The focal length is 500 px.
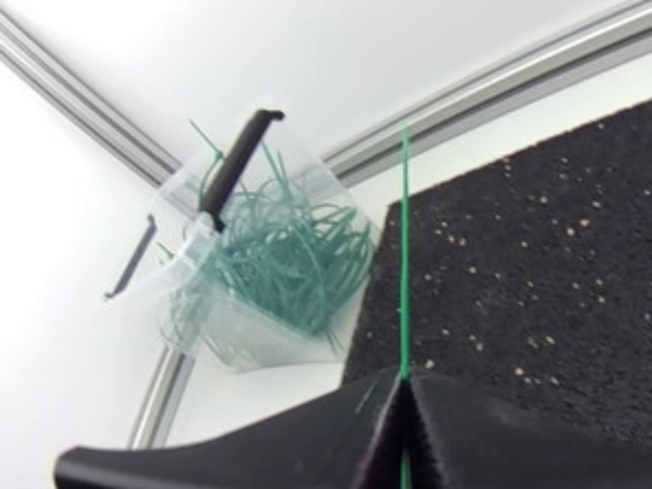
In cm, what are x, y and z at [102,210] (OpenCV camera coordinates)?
(-33.3, -4.9, 68.9)

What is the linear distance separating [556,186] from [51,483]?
26.26 inches

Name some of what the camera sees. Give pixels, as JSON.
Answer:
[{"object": "tie", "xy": [404, 238]}]

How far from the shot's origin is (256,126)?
0.375 meters

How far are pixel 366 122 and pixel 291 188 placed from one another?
205mm

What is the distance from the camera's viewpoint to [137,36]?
581mm

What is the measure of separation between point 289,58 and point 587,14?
32.5 centimetres

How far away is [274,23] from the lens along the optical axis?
0.514 metres

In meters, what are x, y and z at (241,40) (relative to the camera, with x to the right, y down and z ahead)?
(-0.105, -0.234, 0.545)

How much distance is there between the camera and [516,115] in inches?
17.53

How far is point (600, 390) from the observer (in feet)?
0.728

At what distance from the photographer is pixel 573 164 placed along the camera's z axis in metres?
0.329

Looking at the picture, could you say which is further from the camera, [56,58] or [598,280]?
[56,58]

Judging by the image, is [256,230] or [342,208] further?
[342,208]

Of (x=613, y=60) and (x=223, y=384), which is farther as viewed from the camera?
(x=223, y=384)

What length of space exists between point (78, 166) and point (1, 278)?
7.99 inches

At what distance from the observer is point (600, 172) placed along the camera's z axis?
0.305 m

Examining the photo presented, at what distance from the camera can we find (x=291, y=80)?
573 millimetres
